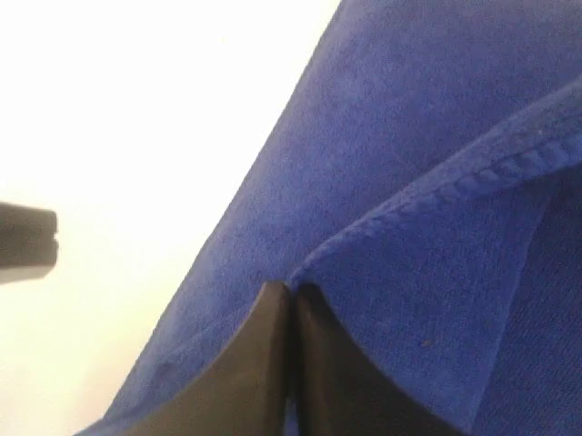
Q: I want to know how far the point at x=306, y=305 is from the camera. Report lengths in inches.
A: ~4.0 in
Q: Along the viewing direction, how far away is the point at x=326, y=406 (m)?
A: ~0.065 m
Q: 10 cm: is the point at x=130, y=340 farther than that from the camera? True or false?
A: true
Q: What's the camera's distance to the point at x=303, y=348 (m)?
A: ~0.088 m
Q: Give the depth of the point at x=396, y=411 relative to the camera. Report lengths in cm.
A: ~6.5 cm
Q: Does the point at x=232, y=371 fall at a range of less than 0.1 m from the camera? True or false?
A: true
